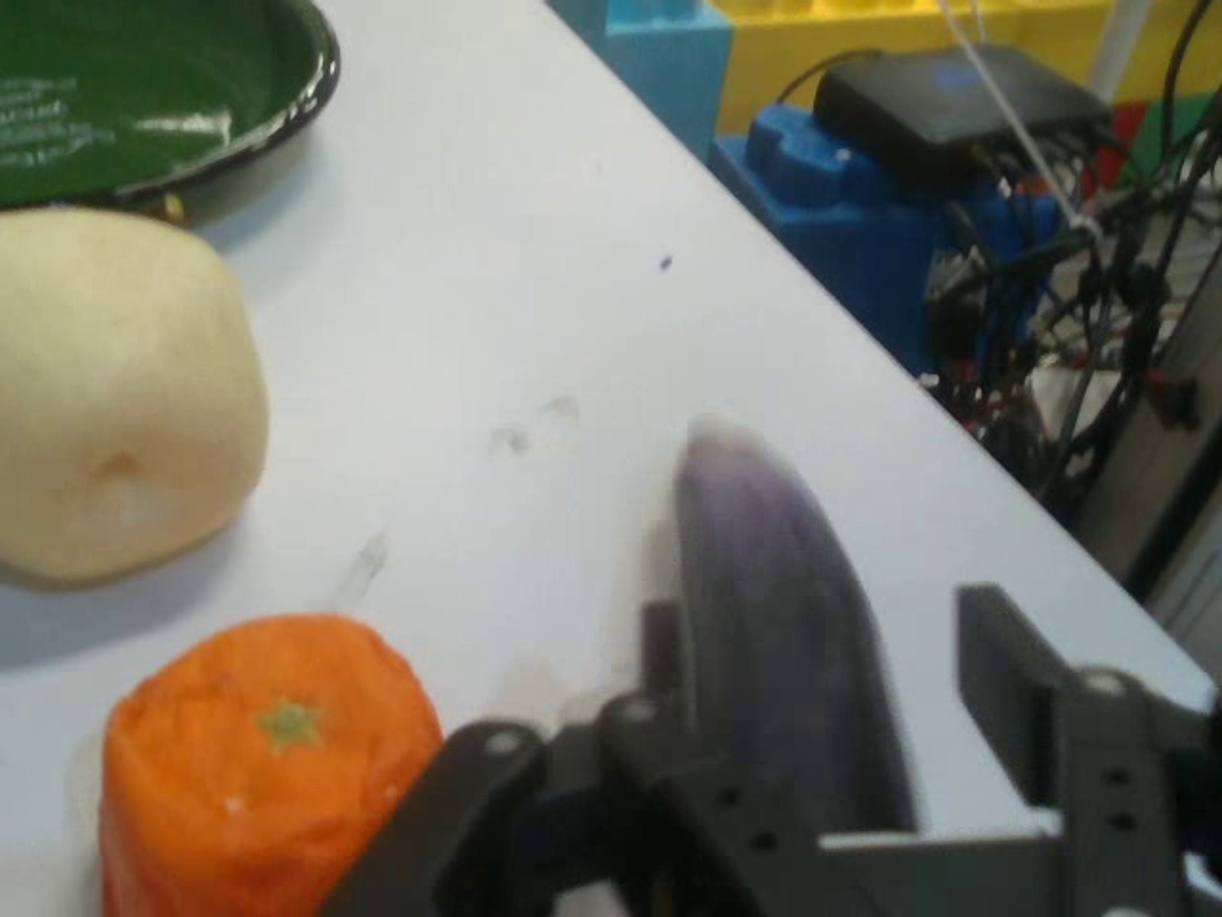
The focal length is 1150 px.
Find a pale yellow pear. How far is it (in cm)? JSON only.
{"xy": [115, 392], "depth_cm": 21.2}
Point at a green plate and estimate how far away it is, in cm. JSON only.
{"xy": [172, 75], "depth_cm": 42.0}
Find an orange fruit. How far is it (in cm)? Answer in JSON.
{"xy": [266, 763], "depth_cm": 16.6}
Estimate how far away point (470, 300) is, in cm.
34.8
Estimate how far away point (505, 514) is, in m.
0.280
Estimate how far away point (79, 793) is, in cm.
21.0
